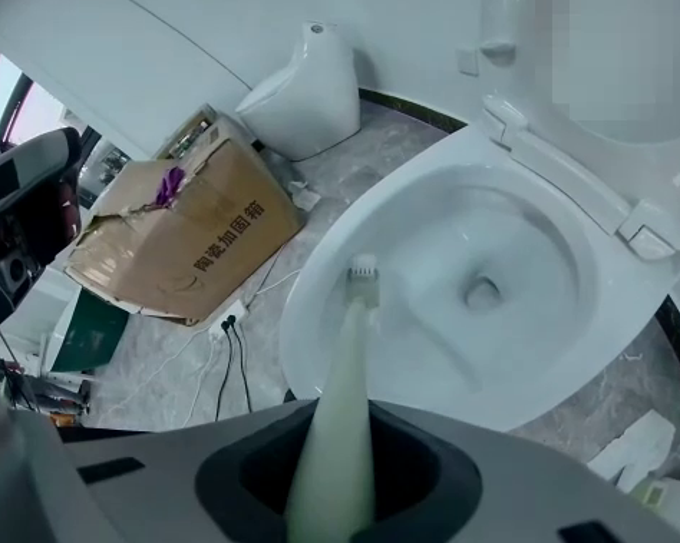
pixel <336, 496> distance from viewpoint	5cm
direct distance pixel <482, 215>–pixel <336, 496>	44cm
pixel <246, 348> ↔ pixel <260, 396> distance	20cm
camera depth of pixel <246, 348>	79cm
